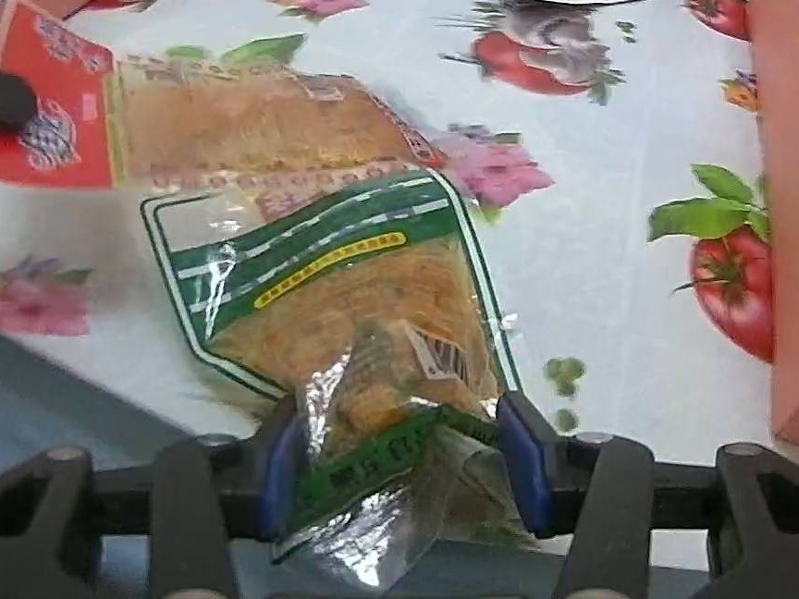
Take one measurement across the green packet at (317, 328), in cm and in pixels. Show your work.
Actual size ≈ 7.7 cm
Edge pixels: (210, 368), (486, 265)
Size in the image = √((486 − 210)² + (368 − 265)²) = 295 px
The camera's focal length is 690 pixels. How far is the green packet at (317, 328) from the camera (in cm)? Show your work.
Depth = focal length × actual size ÷ size in the image = 690 × 7.7 ÷ 295 = 18.0 cm
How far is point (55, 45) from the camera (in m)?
0.210
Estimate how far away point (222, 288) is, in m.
0.177
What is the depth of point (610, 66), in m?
0.339
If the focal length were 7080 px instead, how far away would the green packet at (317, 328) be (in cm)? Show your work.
Depth = focal length × actual size ÷ size in the image = 7080 × 7.7 ÷ 295 = 184.8 cm
